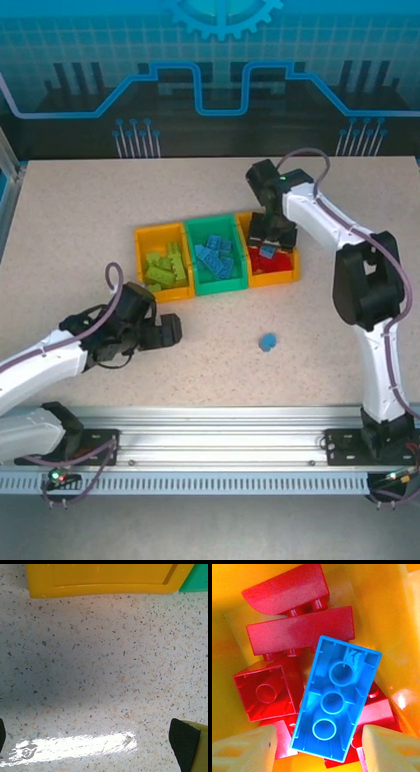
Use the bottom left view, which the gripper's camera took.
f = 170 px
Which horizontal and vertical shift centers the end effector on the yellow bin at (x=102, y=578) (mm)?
10 millimetres to the right / 73 millimetres up.
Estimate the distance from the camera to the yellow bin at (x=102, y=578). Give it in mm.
Approx. 118 millimetres.
